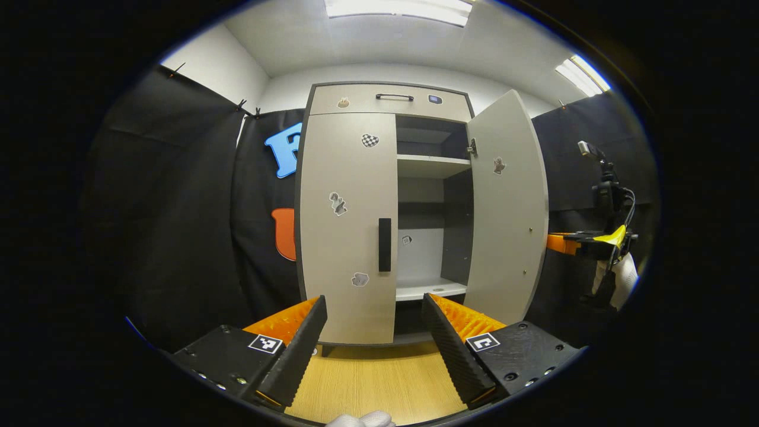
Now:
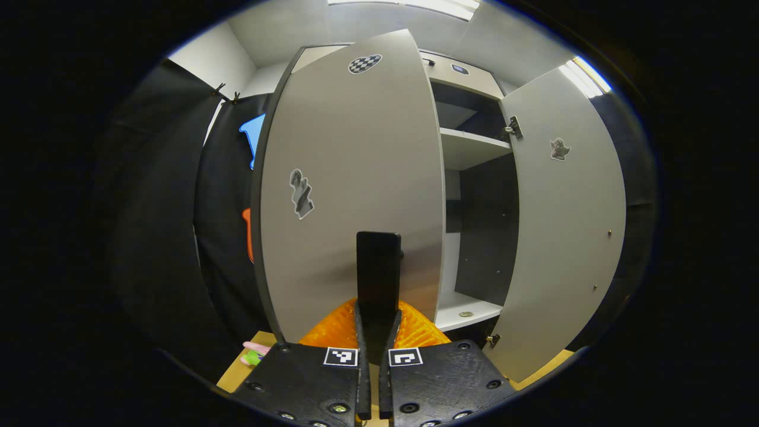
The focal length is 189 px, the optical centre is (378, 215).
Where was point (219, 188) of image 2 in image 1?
[250, 193]
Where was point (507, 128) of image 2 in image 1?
[469, 148]
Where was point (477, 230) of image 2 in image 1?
[454, 226]
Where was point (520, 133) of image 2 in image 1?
[476, 152]
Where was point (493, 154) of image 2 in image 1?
[460, 168]
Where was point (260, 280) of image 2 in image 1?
[296, 253]
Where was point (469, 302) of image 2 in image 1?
[446, 284]
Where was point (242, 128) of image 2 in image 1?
[267, 142]
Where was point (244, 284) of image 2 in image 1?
[271, 269]
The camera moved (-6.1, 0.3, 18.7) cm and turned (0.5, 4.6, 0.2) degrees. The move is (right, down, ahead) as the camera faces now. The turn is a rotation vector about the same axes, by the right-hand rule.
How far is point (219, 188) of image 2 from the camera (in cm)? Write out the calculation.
In image 1: (250, 193)
Lens distortion: too large to triangulate
Depth by eye ≈ 57.7 cm
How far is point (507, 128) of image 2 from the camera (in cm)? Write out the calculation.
In image 1: (469, 148)
Lens distortion: too large to triangulate
Depth by eye ≈ 30.1 cm
